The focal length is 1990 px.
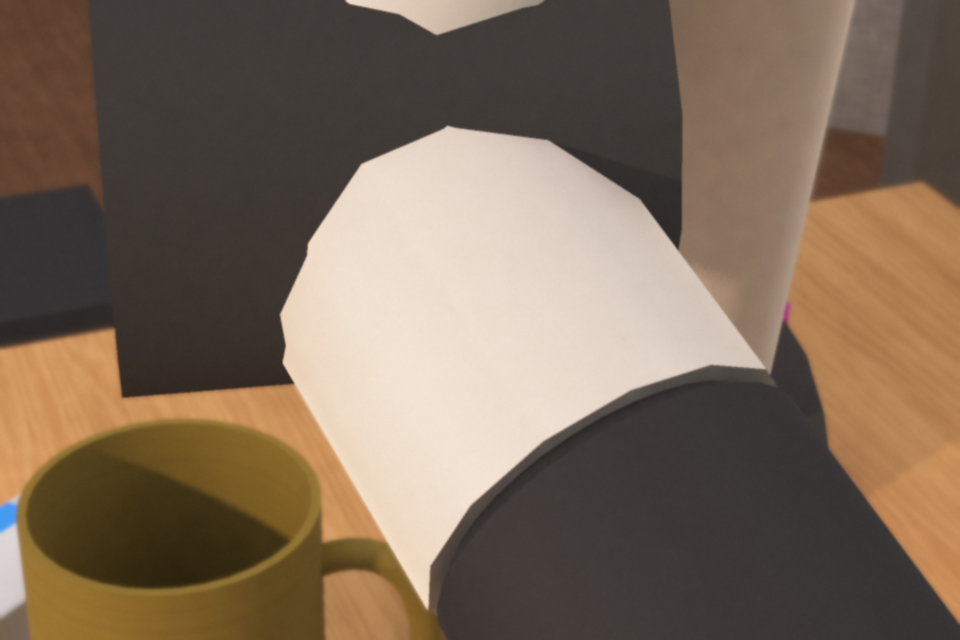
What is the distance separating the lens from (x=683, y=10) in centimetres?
35.2

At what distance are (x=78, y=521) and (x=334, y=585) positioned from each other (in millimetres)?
138

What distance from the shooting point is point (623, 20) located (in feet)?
0.876

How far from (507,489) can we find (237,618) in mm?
346

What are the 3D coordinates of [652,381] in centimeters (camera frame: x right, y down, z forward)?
(2.1, 0.7, 24.0)

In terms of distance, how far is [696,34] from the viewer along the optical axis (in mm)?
354

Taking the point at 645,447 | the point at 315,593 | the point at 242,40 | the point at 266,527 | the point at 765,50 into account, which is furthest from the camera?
the point at 266,527

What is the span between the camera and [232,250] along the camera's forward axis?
0.260 meters

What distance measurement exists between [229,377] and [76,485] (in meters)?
0.361

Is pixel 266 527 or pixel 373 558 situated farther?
pixel 266 527

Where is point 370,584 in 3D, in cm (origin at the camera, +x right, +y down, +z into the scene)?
(-4.1, 9.9, 74.7)

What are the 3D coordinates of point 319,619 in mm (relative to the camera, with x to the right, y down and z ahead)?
(-49, 92, 611)

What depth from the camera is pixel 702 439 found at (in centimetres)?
23.5

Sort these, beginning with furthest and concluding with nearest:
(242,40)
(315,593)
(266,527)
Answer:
(266,527) → (315,593) → (242,40)

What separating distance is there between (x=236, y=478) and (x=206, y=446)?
1.4cm

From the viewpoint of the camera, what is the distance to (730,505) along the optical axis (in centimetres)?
23.0

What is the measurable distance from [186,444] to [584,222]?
0.403 meters

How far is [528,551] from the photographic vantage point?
0.234 metres

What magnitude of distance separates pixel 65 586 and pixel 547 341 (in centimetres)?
35.5

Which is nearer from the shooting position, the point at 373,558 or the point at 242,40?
the point at 242,40

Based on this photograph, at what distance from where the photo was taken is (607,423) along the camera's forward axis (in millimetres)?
237

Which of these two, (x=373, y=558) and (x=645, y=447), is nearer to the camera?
(x=645, y=447)

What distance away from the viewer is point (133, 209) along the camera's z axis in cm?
25.6
